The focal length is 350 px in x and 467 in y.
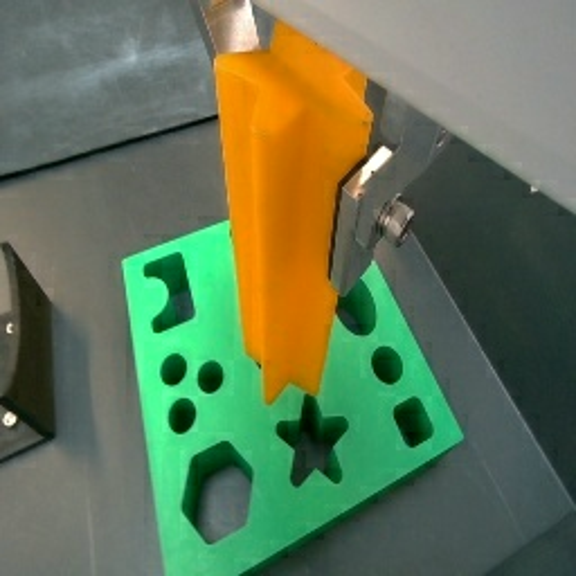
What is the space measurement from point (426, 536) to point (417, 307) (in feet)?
0.552

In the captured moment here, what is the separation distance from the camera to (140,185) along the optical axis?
44.9cm

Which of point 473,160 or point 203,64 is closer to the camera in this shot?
point 473,160

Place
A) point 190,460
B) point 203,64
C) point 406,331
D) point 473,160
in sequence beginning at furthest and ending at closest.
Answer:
point 203,64 > point 473,160 > point 406,331 > point 190,460

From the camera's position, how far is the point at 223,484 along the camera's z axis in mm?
294

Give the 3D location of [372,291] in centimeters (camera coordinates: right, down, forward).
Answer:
(8.4, 0.2, 32.5)

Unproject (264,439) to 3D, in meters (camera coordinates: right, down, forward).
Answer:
(-0.013, 0.086, 0.265)

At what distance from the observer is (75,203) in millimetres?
435

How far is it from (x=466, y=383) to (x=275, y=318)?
10.11 inches

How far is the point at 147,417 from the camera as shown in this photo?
271 millimetres

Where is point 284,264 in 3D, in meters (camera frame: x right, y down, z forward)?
(0.001, -0.008, 0.151)

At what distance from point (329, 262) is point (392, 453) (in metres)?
0.165

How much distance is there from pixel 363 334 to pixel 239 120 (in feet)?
0.861

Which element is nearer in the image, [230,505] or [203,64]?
[230,505]

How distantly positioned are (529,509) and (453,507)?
2.55 inches

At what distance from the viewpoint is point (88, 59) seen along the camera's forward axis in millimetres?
457

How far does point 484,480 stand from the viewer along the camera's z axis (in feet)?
0.990

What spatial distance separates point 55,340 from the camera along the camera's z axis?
353 mm

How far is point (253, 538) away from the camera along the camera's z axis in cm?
23.7

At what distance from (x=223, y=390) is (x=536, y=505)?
27.3 cm

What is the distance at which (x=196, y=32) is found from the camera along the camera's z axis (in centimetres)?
48.7

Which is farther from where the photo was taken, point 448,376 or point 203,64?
point 203,64

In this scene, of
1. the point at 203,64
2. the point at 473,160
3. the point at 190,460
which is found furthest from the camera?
the point at 203,64
